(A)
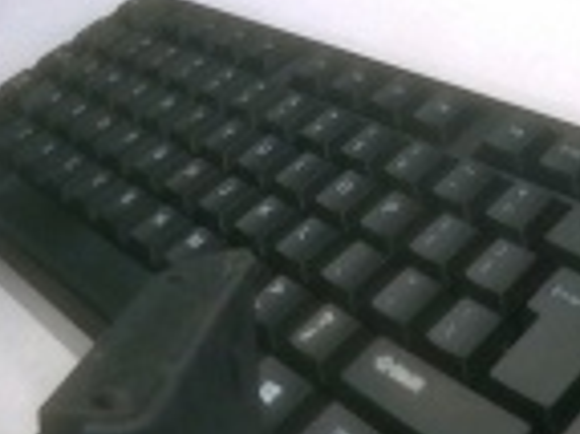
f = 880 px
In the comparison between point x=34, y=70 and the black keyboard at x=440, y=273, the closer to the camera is the black keyboard at x=440, y=273.
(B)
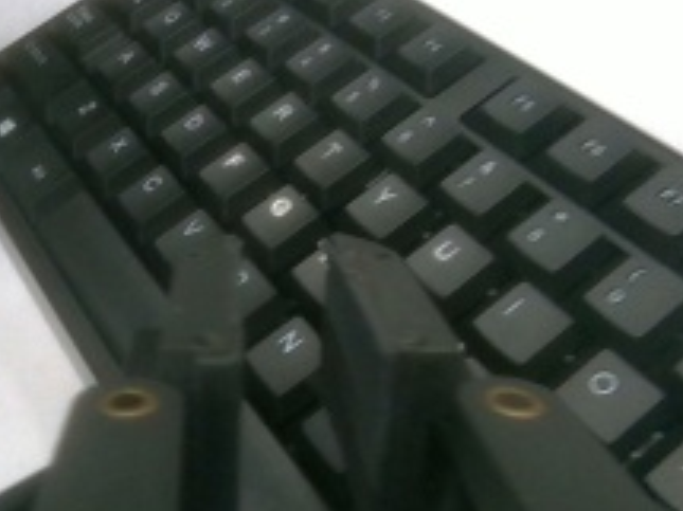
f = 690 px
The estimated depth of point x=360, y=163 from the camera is 0.16m.
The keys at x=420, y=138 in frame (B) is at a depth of 0.17m.
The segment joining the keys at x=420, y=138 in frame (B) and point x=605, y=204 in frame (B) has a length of 0.04m.
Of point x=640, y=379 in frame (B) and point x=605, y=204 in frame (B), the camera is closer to point x=640, y=379 in frame (B).
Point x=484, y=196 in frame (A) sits 0.23m from the camera.
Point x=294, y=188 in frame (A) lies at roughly 0.26m from the camera.
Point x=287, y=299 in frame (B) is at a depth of 0.15m.
